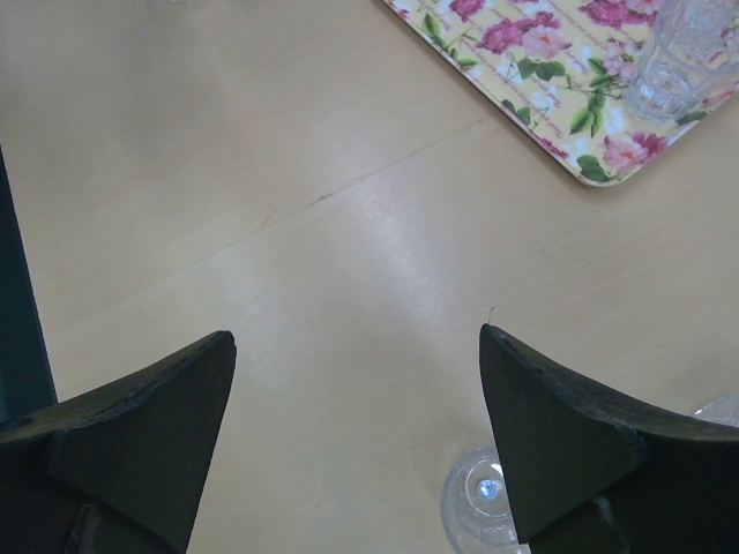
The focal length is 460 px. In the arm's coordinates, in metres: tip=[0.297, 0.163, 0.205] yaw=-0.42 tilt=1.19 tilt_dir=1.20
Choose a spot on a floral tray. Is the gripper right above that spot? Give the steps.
Floral tray: at (552, 62)
Going straight down, the gripper lands at: (396, 387)
Error right in the image ≈ 0.133 m
Error up in the image ≈ 0.249 m
Image right, in the arm's axes = (cos(yaw), sin(yaw)) = (cos(-0.42), sin(-0.42)) = (0.913, -0.408)
Image up, in the arm's axes = (-sin(yaw), cos(yaw)) = (0.408, 0.913)
Move = error right * image right + error up * image up = 0.133 * (0.913, -0.408) + 0.249 * (0.408, 0.913) = (0.223, 0.173) m
Goal = tip + move = (0.297, 0.163) + (0.223, 0.173) = (0.520, 0.336) m
Distance to move = sqrt(0.223^2 + 0.173^2) = 0.282 m
Lined up (within 0.02 m)? 0.282 >= 0.02, so no
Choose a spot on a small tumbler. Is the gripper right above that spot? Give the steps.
Small tumbler: at (688, 60)
Going straight down, the gripper lands at: (396, 387)
Error right in the image ≈ 0.233 m
Error up in the image ≈ 0.239 m
Image right, in the arm's axes = (cos(yaw), sin(yaw)) = (cos(-0.42), sin(-0.42)) = (0.913, -0.408)
Image up, in the arm's axes = (-sin(yaw), cos(yaw)) = (0.408, 0.913)
Move = error right * image right + error up * image up = 0.233 * (0.913, -0.408) + 0.239 * (0.408, 0.913) = (0.310, 0.123) m
Goal = tip + move = (0.297, 0.163) + (0.310, 0.123) = (0.607, 0.286) m
Distance to move = sqrt(0.310^2 + 0.123^2) = 0.334 m
Lined up (within 0.02 m)? 0.334 >= 0.02, so no
